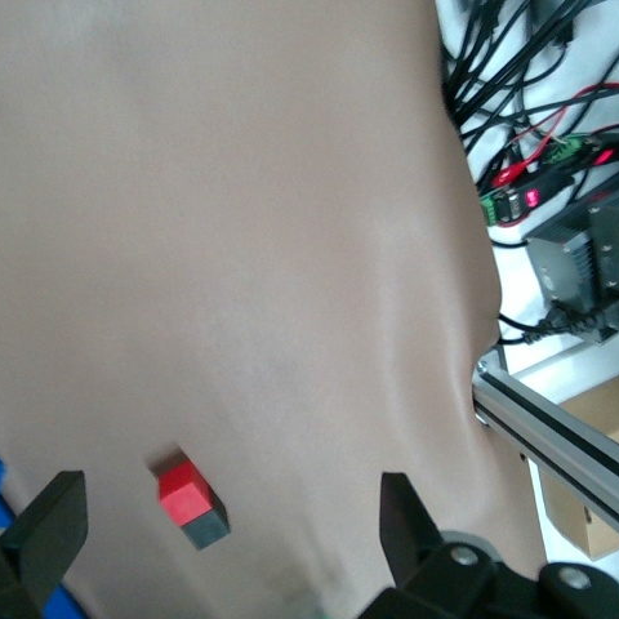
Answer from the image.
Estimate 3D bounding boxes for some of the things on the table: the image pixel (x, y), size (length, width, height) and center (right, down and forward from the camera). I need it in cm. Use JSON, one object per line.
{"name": "red and gray block", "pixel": [186, 497], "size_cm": [7.9, 4.2, 3.6], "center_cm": [-10.2, 17.4, 44.3]}

